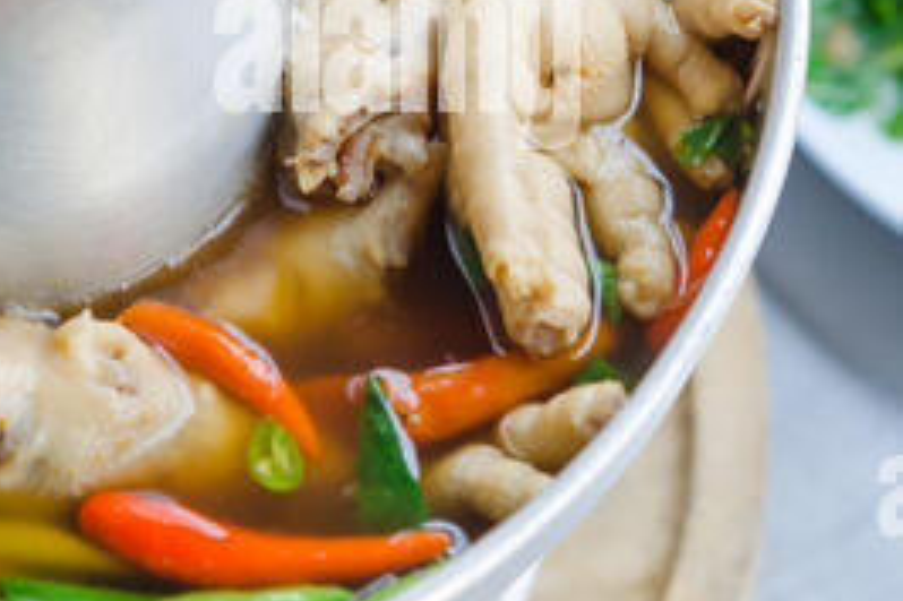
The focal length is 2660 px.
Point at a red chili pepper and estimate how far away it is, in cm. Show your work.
Location: (242, 548)
Edges: (83, 527), (446, 551)
Span in the image = √((446 - 83)² + (551 - 527)²) = 364 px
Physical span ≈ 6.3 cm
Depth = focal length × physical span / span in the image = 2660 × 6.3 / 364 = 46.0 cm
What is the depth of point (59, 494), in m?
0.465
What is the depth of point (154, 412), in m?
0.467
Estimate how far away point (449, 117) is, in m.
0.479
